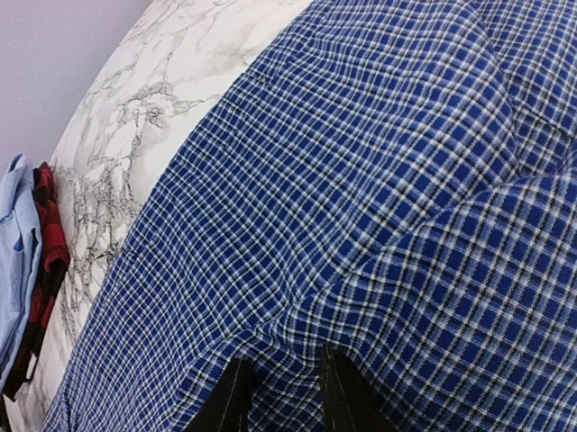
additional distance the spot at (x=113, y=381) beyond the spot at (x=388, y=188): 5.1 cm
measured distance the spot at (x=113, y=381) to the spot at (x=337, y=217): 15.3 cm
the spot at (x=224, y=195) vs the spot at (x=79, y=81) nearer camera: the spot at (x=224, y=195)
3D dist the spot at (x=388, y=188) to the spot at (x=443, y=360): 5.2 cm
the spot at (x=337, y=217) depth from viewpoint: 10.0 cm
less depth (the spot at (x=42, y=232) vs the spot at (x=443, y=360)): the spot at (x=443, y=360)
